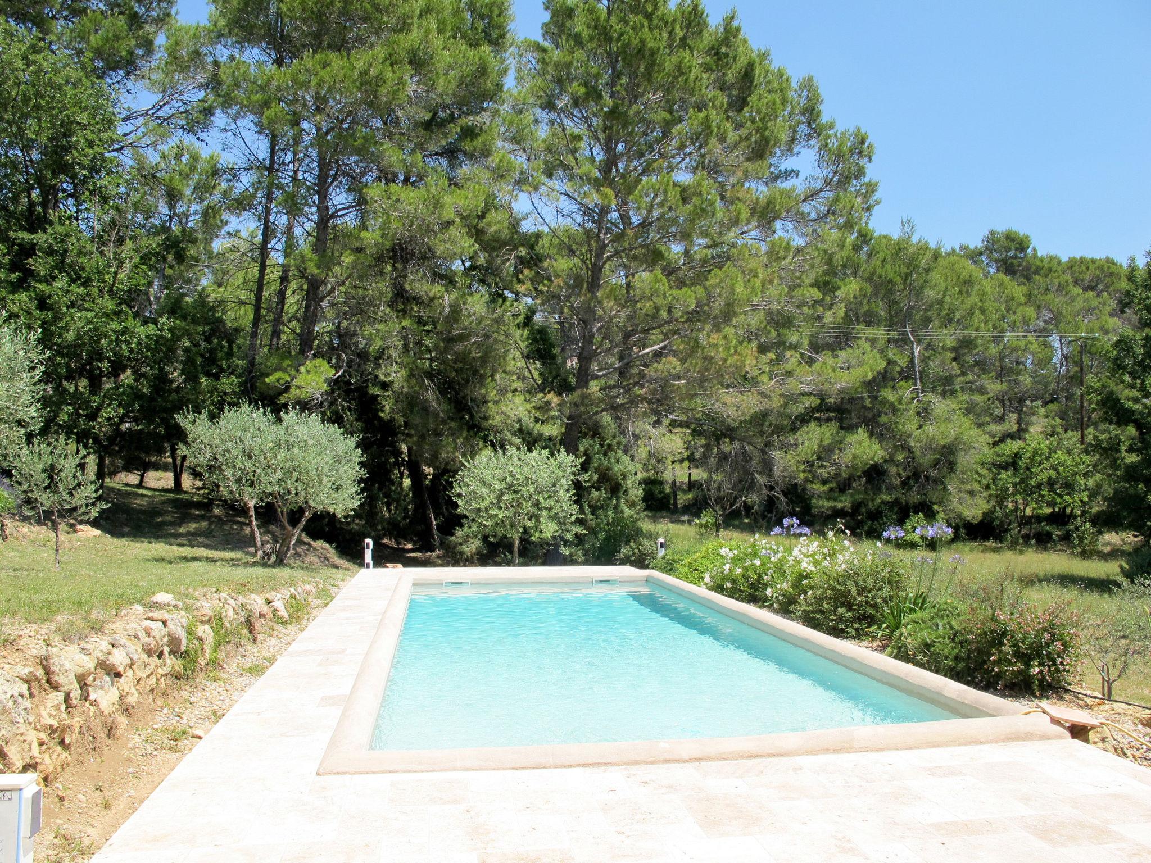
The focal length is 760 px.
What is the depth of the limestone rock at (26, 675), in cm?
448.8
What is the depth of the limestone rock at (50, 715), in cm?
446.9
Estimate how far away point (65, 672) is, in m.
4.801
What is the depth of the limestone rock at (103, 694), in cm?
509.0
